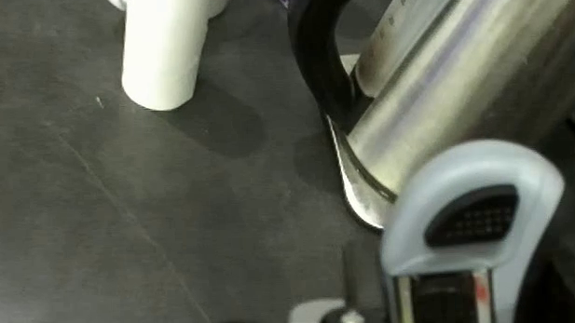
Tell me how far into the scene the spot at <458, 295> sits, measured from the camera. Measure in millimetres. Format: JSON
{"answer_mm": 158}
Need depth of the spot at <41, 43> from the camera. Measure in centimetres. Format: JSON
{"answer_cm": 53.3}
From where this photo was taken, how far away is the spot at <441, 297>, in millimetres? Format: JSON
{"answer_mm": 158}
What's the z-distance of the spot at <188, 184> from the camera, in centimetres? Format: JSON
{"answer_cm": 49.4}
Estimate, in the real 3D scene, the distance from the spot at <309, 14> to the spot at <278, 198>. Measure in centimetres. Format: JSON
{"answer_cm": 15.5}
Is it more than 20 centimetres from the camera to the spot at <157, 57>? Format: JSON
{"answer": true}
